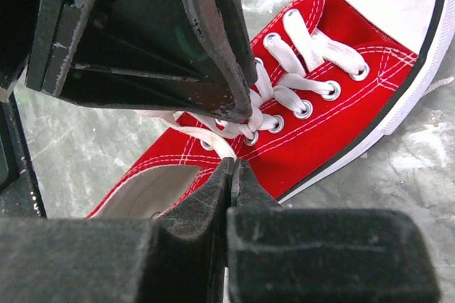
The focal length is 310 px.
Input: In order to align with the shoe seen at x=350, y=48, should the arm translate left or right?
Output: The answer is right.
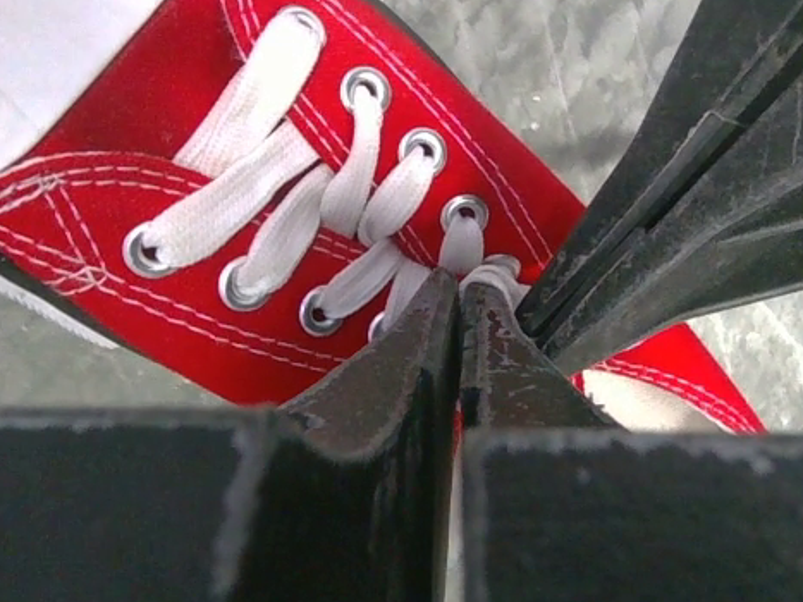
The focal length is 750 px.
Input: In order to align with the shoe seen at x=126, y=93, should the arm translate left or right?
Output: The answer is left.
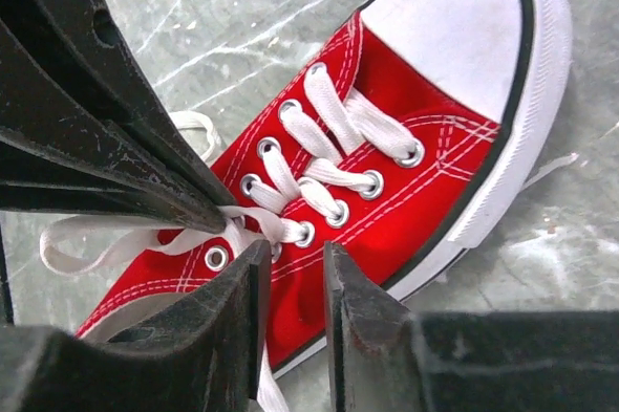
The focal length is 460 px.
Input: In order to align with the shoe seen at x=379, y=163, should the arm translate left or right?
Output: The answer is right.
